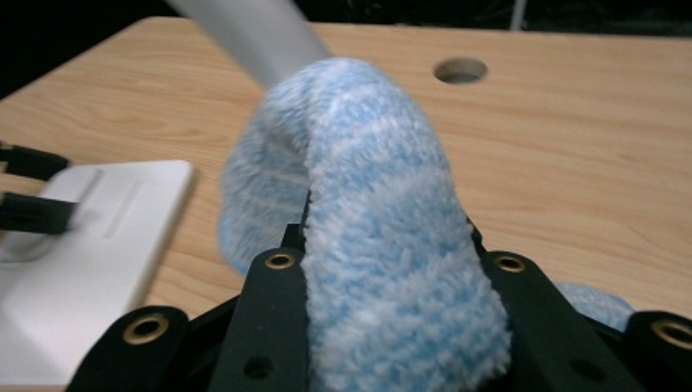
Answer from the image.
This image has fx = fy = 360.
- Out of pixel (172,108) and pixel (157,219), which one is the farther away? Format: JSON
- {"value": "pixel (172,108)"}
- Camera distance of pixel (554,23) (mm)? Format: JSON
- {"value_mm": 1593}
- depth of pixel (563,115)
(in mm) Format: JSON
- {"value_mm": 272}
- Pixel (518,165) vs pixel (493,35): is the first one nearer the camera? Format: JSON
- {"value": true}
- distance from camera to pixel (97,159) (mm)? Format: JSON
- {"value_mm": 335}
